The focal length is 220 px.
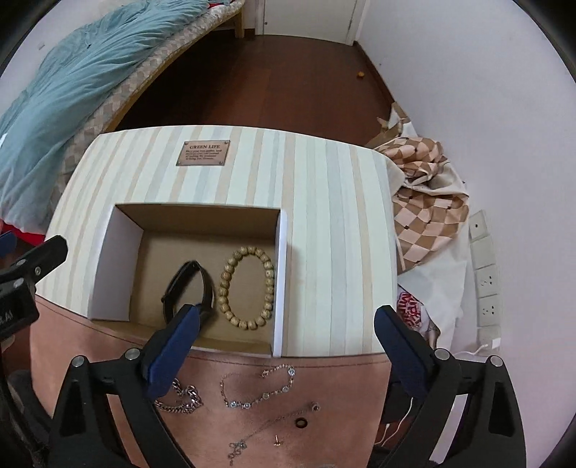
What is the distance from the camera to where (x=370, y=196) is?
28.3 centimetres

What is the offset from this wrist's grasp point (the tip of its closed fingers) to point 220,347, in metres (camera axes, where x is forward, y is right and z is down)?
(0.025, -0.053, 0.044)

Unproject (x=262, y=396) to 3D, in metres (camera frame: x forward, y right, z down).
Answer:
(0.193, -0.025, 0.160)

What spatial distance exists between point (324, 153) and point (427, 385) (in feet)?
1.004

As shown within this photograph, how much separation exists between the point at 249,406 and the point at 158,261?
0.191 meters

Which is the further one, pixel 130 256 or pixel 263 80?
pixel 263 80

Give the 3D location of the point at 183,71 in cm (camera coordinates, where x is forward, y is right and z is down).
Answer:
(106.3, -71.3, -119.8)

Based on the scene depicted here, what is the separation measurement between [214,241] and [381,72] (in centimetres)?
162.9

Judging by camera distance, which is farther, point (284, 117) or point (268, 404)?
point (284, 117)

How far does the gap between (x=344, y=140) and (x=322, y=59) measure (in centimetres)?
96.6

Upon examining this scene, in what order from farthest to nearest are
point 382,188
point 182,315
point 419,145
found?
point 419,145 > point 382,188 > point 182,315

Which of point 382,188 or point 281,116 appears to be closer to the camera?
point 382,188

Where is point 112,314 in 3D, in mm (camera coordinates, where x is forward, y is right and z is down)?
(171, -182, 73)

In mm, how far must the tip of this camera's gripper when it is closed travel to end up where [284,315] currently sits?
103

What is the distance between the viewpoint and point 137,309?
0.682 ft

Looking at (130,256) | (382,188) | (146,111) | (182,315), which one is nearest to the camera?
(182,315)

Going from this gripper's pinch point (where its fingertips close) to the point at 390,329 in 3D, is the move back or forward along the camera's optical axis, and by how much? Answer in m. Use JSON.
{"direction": "back", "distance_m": 0.040}

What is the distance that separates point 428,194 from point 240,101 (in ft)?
3.195

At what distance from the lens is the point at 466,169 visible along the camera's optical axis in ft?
1.781

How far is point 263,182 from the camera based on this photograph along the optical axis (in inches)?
10.83

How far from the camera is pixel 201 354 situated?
203 millimetres

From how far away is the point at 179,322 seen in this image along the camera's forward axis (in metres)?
0.086

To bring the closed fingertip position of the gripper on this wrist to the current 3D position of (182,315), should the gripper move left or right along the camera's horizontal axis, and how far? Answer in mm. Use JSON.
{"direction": "left", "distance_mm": 49}

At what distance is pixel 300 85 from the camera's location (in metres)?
1.053

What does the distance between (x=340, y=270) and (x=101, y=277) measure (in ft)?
0.841

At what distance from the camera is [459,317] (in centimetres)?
51.0

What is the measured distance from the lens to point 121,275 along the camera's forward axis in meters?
0.192
